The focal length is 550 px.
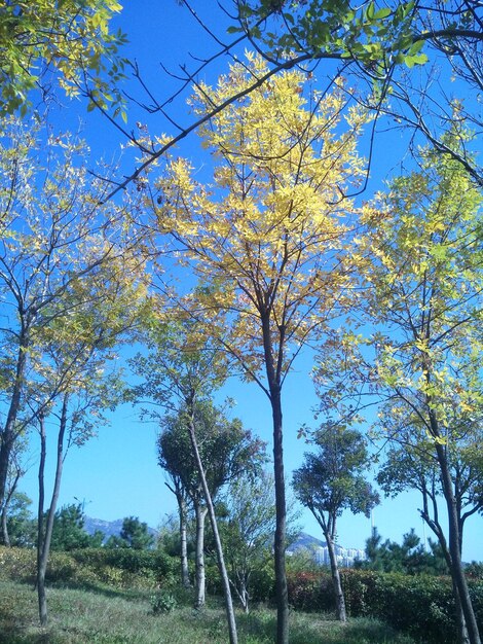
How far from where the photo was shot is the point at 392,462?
1047cm

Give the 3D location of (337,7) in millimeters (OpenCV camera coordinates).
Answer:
(402, -1315, 2287)

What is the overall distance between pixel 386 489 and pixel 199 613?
5.41 metres

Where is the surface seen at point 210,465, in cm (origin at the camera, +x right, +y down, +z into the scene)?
(-105, 479, 1827)

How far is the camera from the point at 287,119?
17.0 ft

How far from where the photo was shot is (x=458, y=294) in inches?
252

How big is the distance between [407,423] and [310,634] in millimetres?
7214

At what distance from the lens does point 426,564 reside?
2181 centimetres

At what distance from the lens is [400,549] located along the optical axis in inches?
933

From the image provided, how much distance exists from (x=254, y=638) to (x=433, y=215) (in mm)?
9172

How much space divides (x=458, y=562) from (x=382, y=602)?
11080 millimetres

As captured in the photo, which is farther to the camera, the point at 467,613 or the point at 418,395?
the point at 418,395

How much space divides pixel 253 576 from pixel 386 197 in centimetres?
1686

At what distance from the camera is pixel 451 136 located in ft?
16.8

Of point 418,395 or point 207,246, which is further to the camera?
point 418,395

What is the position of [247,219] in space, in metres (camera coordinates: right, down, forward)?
(0.05, -0.96, 5.14)

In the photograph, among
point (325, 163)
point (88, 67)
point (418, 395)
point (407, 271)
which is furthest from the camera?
point (418, 395)

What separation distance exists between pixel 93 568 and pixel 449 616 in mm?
14568

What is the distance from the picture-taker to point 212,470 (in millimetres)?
18578

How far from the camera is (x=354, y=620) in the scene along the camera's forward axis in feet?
50.4

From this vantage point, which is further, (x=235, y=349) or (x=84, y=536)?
(x=84, y=536)

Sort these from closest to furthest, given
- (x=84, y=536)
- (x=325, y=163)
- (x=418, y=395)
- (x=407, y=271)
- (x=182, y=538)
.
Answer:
(x=325, y=163)
(x=407, y=271)
(x=418, y=395)
(x=182, y=538)
(x=84, y=536)

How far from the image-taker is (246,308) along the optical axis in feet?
21.2
